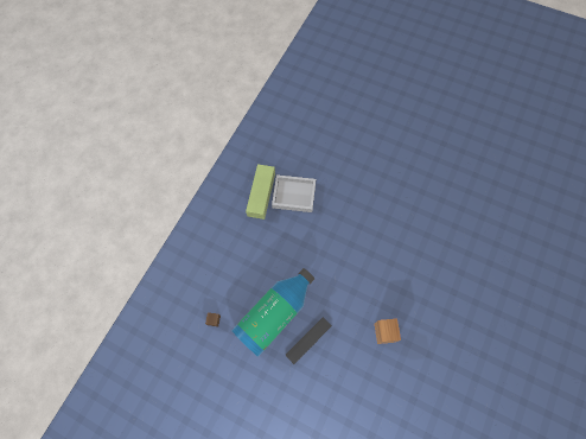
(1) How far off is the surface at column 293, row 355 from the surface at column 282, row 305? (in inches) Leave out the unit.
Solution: 3.9
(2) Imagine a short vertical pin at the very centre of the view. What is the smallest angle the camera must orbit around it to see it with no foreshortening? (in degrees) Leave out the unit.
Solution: 70
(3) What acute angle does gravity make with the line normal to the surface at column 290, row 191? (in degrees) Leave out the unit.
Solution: 0
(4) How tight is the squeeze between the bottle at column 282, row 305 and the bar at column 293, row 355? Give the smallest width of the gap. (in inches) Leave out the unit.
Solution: 1.4
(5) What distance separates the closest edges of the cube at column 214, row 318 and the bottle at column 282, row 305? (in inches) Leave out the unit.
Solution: 1.3
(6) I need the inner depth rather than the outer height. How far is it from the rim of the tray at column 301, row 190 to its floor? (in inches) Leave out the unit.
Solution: 0.5
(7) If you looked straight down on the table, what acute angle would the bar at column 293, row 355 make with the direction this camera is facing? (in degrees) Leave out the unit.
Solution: 50
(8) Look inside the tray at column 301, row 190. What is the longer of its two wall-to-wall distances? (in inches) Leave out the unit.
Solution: 2.9
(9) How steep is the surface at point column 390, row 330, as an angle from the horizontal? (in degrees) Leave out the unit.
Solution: 0
